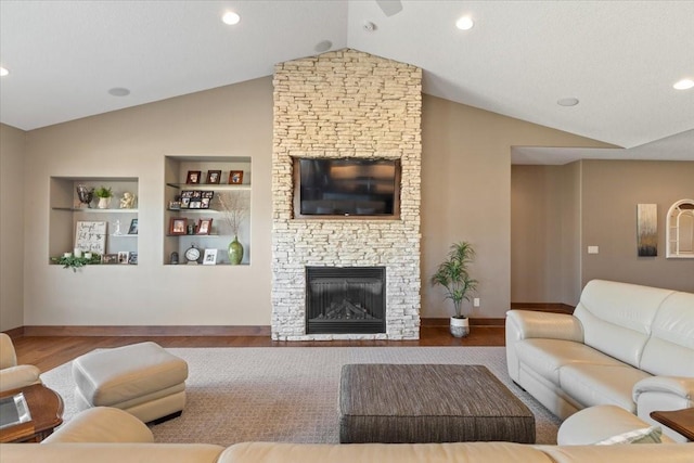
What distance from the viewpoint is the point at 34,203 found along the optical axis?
14.6ft

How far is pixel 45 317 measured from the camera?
4414 millimetres

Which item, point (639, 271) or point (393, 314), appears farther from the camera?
point (639, 271)

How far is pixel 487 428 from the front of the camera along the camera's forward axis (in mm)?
1683

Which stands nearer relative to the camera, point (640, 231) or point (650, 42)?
point (650, 42)

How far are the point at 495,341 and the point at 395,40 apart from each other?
152 inches

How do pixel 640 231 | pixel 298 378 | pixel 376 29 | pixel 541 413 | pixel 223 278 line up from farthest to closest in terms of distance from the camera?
pixel 640 231 → pixel 223 278 → pixel 376 29 → pixel 298 378 → pixel 541 413

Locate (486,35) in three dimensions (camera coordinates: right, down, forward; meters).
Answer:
(1.39, -1.96, 3.33)

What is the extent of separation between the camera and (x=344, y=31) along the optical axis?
3988 mm

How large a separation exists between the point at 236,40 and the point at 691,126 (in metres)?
5.41

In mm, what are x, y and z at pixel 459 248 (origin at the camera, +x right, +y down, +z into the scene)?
(1571, 243, 4672)

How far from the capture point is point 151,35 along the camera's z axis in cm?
330

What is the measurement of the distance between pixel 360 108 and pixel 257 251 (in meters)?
2.34

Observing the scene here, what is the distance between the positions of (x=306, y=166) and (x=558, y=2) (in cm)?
299

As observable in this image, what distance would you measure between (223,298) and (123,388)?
2360 millimetres

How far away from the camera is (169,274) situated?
448 centimetres

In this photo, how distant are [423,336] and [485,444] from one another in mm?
3747

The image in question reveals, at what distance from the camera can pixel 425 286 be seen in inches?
188

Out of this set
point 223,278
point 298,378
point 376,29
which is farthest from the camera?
point 223,278

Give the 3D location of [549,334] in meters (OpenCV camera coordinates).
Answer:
(1.74, 0.89, 2.88)

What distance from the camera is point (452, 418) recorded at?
5.57 feet

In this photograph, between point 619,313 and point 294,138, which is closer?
point 619,313

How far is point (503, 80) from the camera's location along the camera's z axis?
399 centimetres
